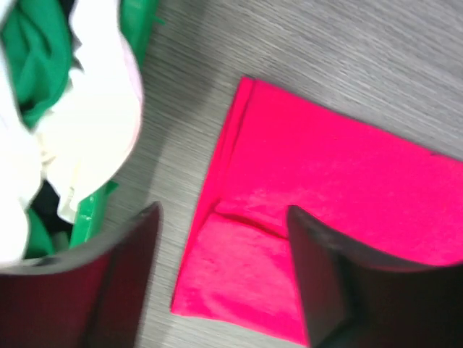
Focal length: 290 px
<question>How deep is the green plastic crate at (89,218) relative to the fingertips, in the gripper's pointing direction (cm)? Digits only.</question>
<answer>1.2</answer>
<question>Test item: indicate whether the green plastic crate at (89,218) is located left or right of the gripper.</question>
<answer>left</answer>
